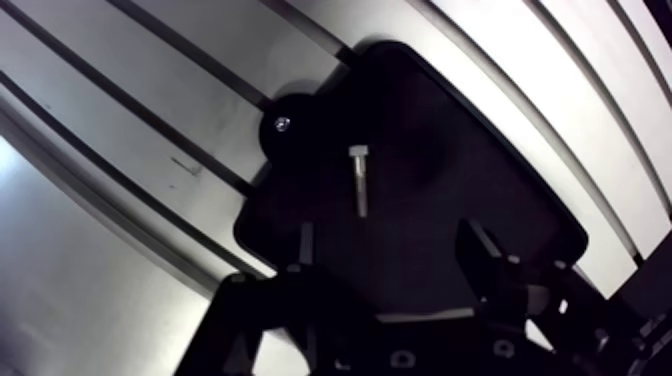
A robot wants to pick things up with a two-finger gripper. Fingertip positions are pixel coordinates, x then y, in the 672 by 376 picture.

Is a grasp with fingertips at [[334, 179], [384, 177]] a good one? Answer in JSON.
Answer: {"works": true}

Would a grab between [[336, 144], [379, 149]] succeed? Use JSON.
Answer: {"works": true}

